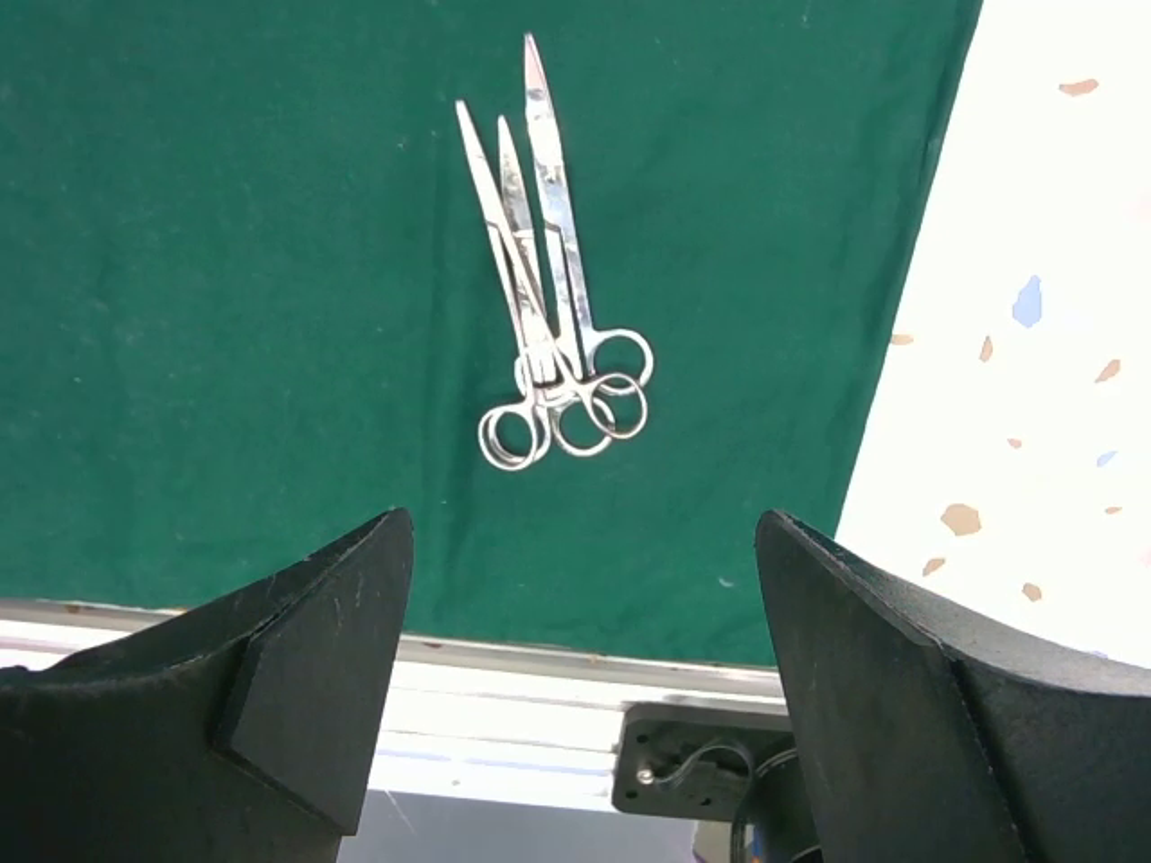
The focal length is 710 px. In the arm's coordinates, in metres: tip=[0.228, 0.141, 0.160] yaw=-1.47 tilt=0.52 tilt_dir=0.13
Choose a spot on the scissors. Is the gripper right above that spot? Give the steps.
Scissors: pixel (549, 369)
Going straight down, the gripper lands at: (593, 362)
Gap right in the image ≈ -0.018 m
Gap up in the image ≈ -0.003 m
Image right, in the arm's axes = (cos(yaw), sin(yaw)) = (cos(-1.47), sin(-1.47)) = (0.101, -0.995)
Image up, in the arm's axes = (-sin(yaw), cos(yaw)) = (0.995, 0.101)
Move = gap right × image right + gap up × image up = -0.018 × (0.101, -0.995) + (-0.003) × (0.995, 0.101) = (-0.005, 0.018) m
Target = tip + move = (0.228, 0.141) + (-0.005, 0.018) = (0.223, 0.159) m
Length of the move = √((-0.005)² + 0.018²) = 0.019 m
Lined up (within 0.02 m)? 0.019 < 0.02, so yes
